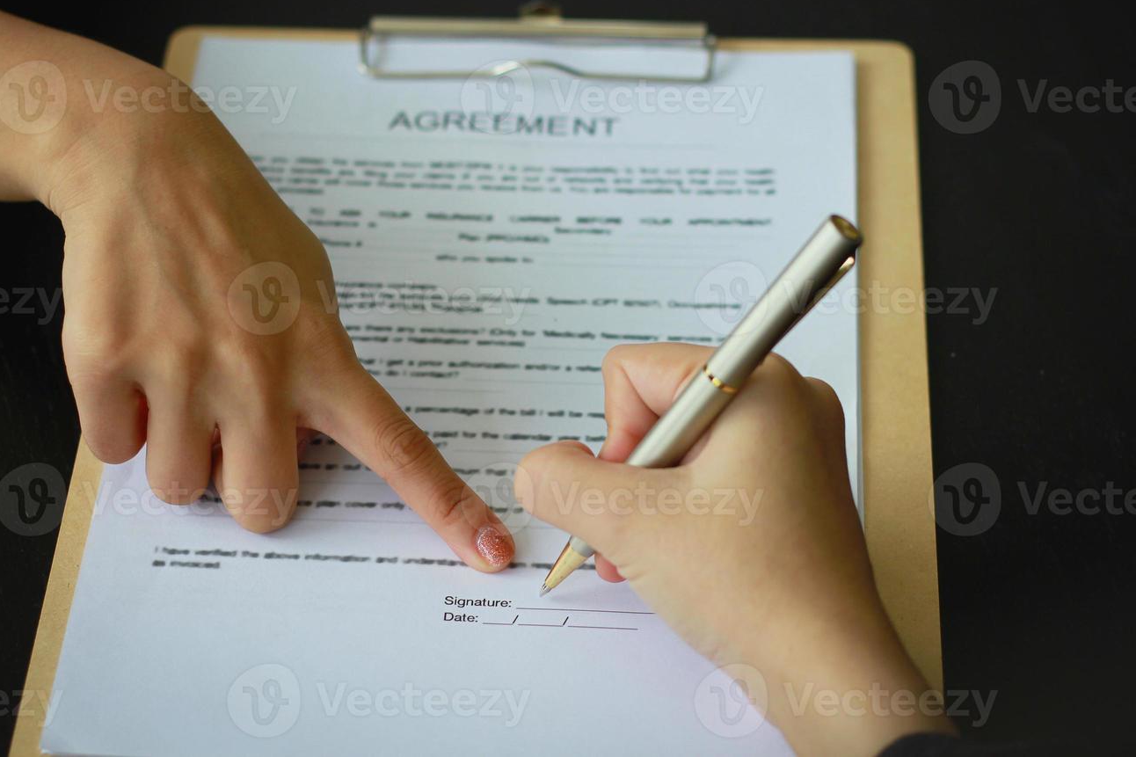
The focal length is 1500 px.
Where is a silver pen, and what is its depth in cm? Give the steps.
Pixel: (734, 360)
Edge pixels: (541, 593), (850, 223)
Apparent size = √((850 - 541)² + (593 - 223)²) = 482 px
Physical size ≈ 12.5 cm
Depth = focal length · physical size / apparent size = 1500 · 12.5 / 482 = 38.9 cm
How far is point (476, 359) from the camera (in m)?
0.494
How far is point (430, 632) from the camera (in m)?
0.442
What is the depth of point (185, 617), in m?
0.446
